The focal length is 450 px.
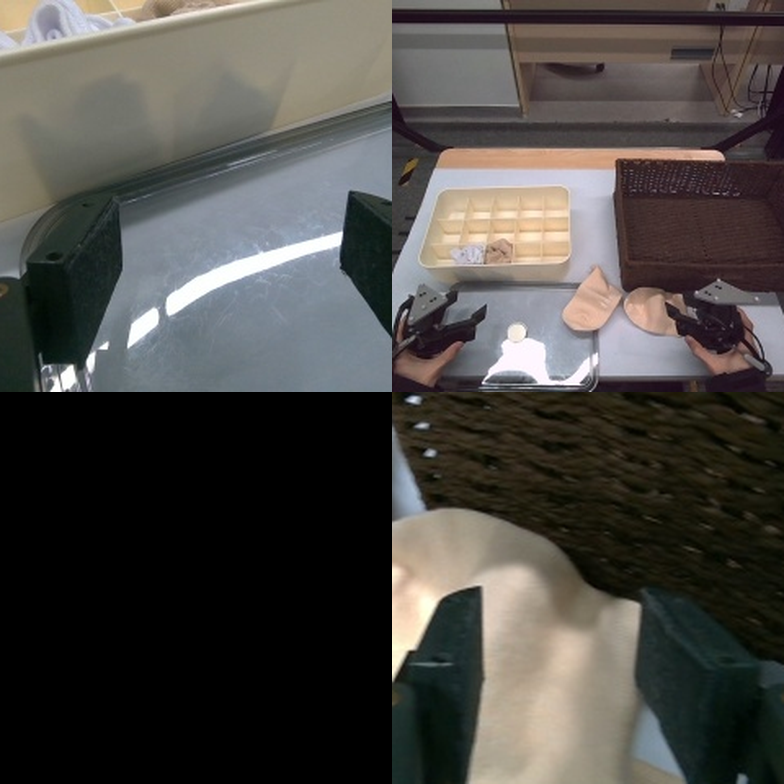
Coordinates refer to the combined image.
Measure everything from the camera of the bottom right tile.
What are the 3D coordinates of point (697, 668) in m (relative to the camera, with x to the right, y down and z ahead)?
(0.017, 0.013, 0.074)

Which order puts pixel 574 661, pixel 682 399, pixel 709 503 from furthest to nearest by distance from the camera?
pixel 574 661
pixel 709 503
pixel 682 399

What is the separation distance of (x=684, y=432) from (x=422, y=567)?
10.0cm

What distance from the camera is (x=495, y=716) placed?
132mm

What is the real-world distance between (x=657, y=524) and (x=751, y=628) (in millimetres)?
48

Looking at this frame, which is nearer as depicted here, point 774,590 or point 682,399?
point 682,399

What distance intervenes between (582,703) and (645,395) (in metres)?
0.09

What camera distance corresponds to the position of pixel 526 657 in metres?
0.14

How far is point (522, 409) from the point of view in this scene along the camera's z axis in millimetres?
122

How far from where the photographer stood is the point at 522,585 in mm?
152

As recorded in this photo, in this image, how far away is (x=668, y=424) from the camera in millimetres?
107

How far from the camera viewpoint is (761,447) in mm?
100

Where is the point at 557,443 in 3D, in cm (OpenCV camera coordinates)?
(-0.9, -4.1, 12.8)

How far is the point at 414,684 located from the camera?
0.222 feet

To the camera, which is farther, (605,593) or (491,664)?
(605,593)

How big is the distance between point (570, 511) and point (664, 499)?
3.3cm

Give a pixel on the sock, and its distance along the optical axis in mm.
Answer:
(541, 657), 150 mm

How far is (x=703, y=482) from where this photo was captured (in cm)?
11.8
